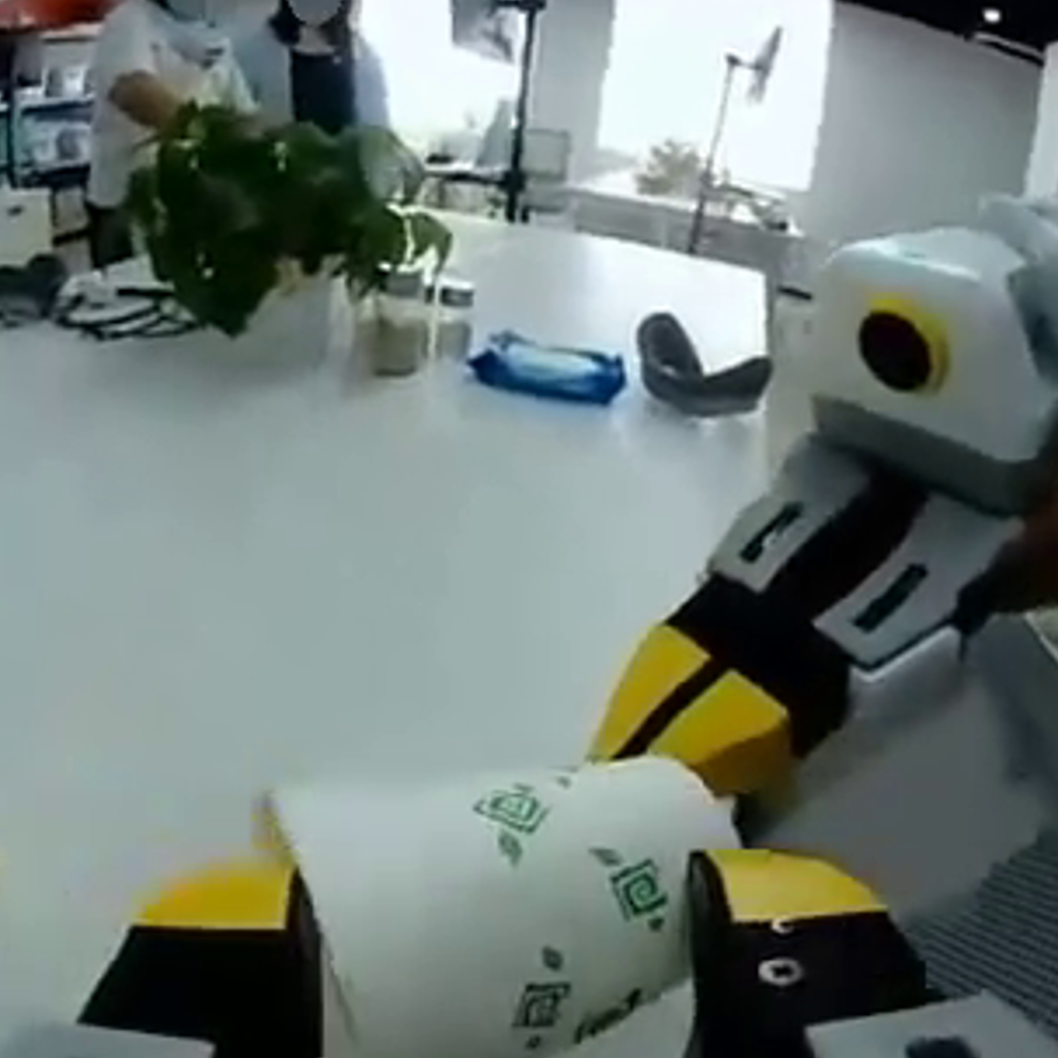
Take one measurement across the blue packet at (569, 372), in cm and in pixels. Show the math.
Physical size: about 17.1 cm
Endpoints: (479, 355), (626, 384)
Size in pixels = sqrt((626 - 479)^2 + (384 - 355)^2) = 150 px
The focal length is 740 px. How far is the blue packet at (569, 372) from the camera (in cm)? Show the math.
Distance = focal length * physical size / size in pixels = 740 * 17.1 / 150 = 84.4 cm
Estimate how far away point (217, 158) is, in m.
0.677
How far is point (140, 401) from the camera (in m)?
0.712
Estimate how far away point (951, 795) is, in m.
0.272
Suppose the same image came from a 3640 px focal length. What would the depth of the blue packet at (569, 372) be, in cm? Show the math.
Distance = focal length * physical size / size in pixels = 3640 * 17.1 / 150 = 415.0 cm
